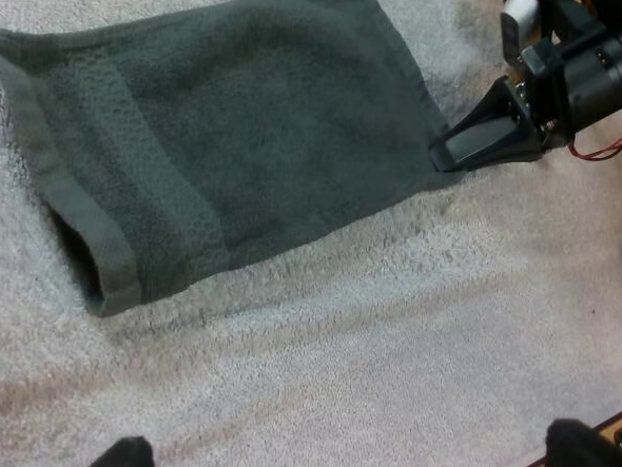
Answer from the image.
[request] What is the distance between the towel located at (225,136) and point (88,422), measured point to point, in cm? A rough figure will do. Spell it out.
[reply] sixteen centimetres
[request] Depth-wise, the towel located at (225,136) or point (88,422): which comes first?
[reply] point (88,422)
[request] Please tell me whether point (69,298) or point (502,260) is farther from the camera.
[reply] point (502,260)
